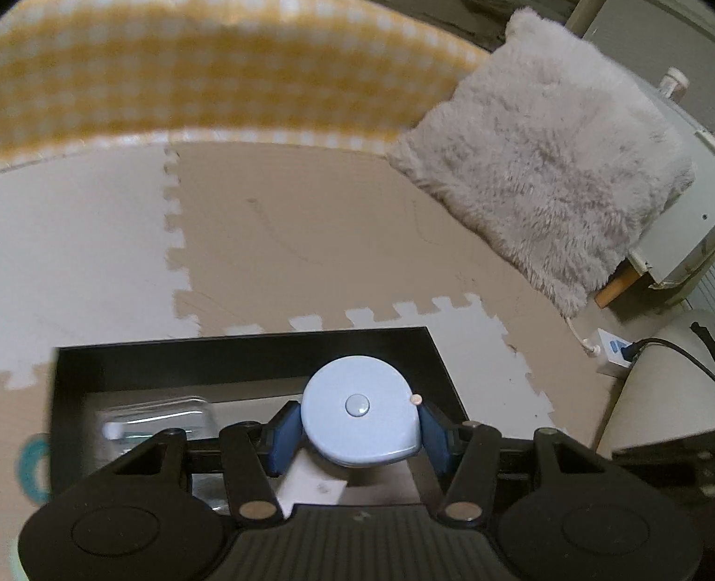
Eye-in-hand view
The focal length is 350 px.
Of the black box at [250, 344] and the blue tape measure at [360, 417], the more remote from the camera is the black box.
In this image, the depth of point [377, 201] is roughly 41.7cm.
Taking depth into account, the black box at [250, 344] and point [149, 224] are 18.9cm apart.
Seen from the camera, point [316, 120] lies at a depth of 43.3cm.
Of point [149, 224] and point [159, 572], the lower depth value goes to point [159, 572].
